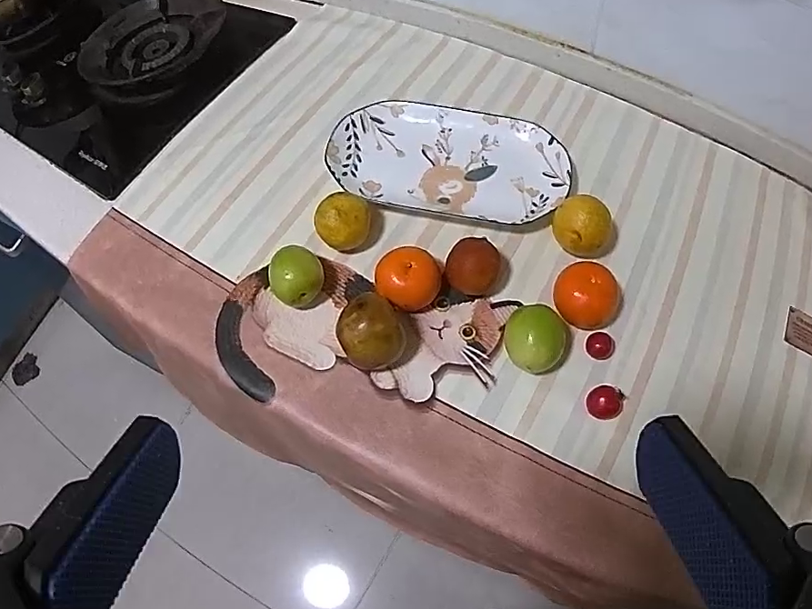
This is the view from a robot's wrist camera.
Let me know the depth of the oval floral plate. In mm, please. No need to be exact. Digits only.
641
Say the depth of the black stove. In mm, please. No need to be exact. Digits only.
738
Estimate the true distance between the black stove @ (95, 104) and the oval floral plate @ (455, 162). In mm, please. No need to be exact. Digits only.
554
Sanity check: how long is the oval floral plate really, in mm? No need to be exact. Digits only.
284
